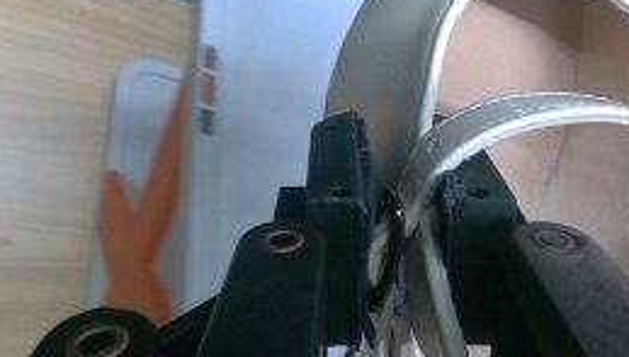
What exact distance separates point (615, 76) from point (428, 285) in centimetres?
12.7

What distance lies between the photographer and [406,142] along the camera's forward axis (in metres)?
0.107

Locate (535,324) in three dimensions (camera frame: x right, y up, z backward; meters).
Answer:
(0.027, -0.018, -0.064)

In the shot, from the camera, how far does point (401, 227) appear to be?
0.298 feet

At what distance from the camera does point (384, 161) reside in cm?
11.3

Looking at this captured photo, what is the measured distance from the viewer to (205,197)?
0.177 metres

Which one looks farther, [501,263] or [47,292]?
[47,292]

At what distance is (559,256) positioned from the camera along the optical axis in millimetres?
69

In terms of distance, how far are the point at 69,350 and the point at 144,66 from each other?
0.326 m

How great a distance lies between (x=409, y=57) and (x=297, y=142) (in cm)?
9.1

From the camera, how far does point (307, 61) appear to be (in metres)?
0.217

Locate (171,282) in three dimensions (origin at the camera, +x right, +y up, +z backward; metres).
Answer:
(-0.046, -0.033, -0.174)

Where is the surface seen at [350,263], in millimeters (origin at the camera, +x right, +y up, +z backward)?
(6, -13, -82)

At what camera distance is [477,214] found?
3.12 inches

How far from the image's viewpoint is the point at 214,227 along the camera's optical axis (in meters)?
0.177

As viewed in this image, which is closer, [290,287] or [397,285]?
[290,287]

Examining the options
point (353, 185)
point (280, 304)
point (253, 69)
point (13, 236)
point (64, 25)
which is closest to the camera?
point (280, 304)

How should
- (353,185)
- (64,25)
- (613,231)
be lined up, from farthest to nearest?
(64,25)
(613,231)
(353,185)

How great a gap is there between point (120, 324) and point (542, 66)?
153 millimetres

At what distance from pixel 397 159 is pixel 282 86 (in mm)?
108

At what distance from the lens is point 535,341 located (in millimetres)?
66

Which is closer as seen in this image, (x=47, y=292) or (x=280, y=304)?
(x=280, y=304)

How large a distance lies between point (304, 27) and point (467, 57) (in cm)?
8.6
